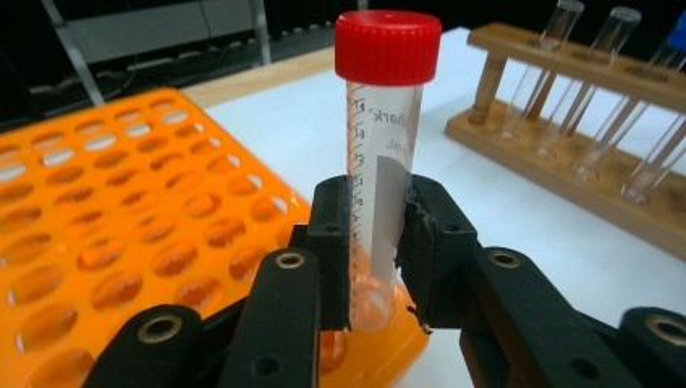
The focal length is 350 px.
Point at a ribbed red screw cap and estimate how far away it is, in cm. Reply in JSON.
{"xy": [387, 39], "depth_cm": 5.7}
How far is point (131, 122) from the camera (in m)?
0.22
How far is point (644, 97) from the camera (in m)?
0.19
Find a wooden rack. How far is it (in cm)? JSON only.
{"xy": [654, 220], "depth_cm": 20.9}
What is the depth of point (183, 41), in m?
1.50
